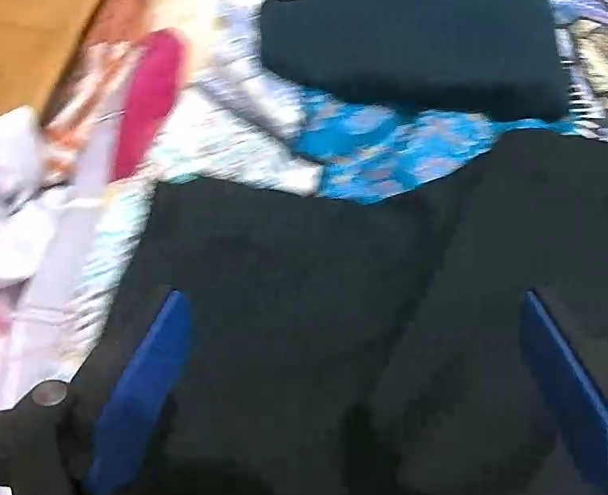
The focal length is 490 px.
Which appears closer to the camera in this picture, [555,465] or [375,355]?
[555,465]

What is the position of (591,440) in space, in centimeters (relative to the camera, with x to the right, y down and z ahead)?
(4.7, 3.5, 6.9)

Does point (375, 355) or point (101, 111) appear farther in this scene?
point (101, 111)

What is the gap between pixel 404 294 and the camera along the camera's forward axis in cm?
25.4

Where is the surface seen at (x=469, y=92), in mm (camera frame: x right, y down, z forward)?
(122, -113, 337)

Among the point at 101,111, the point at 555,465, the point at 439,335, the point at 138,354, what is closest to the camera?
the point at 138,354

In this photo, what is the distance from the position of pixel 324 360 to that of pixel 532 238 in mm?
127

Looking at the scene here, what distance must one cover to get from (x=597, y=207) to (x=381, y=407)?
0.164 metres

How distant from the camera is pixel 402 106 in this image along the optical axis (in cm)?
35.7

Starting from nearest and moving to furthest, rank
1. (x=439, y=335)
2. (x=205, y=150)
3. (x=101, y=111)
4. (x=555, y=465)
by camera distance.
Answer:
(x=555, y=465)
(x=439, y=335)
(x=205, y=150)
(x=101, y=111)

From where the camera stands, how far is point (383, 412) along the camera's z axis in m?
0.210

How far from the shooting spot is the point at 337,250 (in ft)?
0.873

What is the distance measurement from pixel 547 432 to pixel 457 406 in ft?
0.140

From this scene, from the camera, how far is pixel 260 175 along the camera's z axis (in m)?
0.333

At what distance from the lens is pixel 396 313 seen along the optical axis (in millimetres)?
248

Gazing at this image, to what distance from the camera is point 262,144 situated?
1.109ft

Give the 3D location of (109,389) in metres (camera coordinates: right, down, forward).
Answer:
(-0.034, 0.025, 0.078)

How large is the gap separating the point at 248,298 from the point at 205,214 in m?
0.053

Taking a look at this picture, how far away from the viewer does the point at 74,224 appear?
304mm

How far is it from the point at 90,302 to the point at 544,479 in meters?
0.234

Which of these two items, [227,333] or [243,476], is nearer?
[243,476]

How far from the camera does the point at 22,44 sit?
1.179 feet

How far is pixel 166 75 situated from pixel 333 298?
193 millimetres
